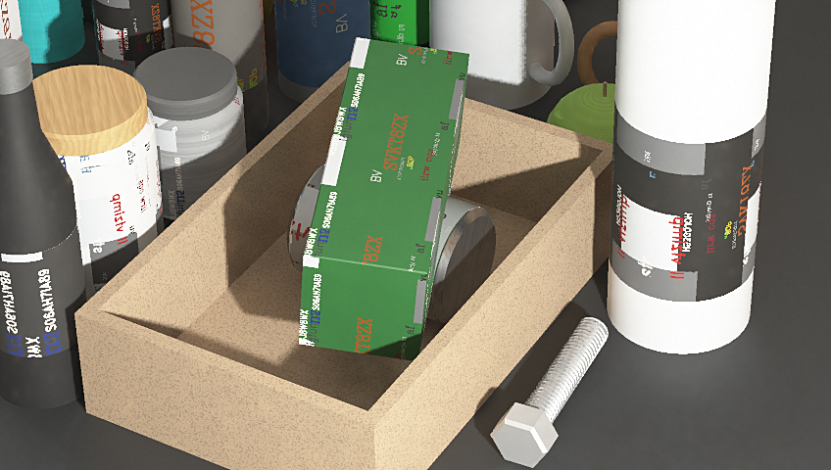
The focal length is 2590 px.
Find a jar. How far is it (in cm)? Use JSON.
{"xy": [193, 121], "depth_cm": 162.7}
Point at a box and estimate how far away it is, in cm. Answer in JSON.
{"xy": [383, 200], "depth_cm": 148.2}
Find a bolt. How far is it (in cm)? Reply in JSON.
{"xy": [549, 398], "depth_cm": 149.6}
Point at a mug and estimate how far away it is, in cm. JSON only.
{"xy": [505, 46], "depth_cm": 174.2}
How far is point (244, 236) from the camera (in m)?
1.615
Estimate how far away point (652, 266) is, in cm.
153.0
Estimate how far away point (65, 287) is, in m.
1.489
